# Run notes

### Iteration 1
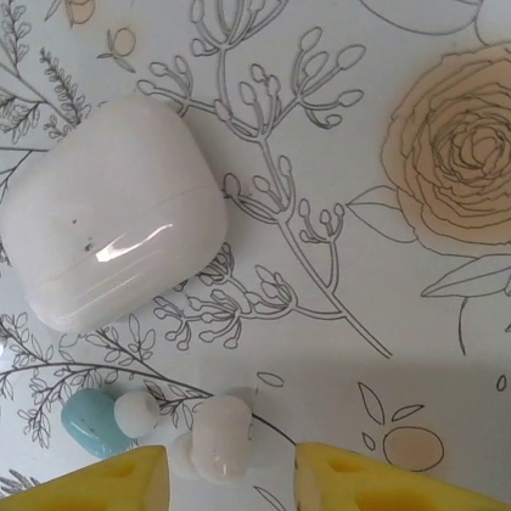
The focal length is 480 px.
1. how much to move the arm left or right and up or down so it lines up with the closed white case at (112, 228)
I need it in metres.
left: 0.026 metres, up: 0.039 metres
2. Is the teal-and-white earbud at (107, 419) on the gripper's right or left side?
left
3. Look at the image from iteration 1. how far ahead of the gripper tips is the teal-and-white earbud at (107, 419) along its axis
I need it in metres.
0.032 metres

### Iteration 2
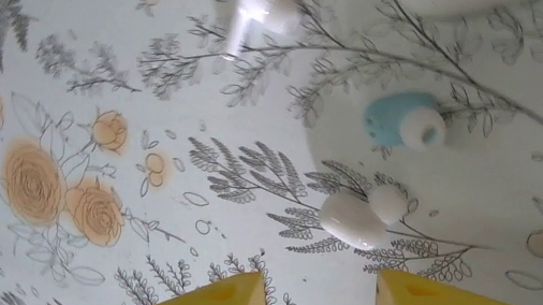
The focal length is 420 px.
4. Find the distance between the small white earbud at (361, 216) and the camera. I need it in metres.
0.130 metres
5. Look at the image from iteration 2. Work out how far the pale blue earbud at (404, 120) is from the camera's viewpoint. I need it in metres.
0.116 metres
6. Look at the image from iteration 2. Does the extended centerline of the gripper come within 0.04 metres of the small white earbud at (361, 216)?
yes
